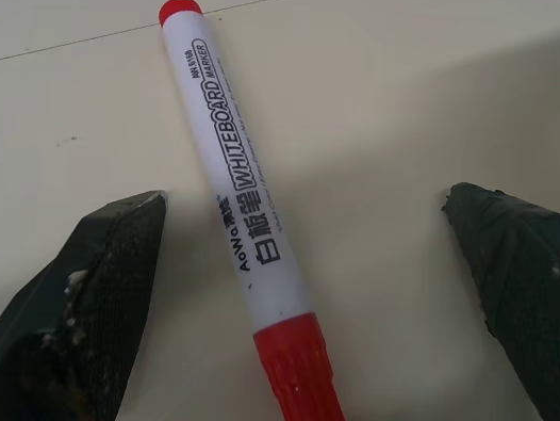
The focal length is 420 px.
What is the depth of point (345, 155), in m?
0.11
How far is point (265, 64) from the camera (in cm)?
12.7
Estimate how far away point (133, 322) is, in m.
0.08
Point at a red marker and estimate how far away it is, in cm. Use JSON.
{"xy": [240, 229], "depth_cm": 9.2}
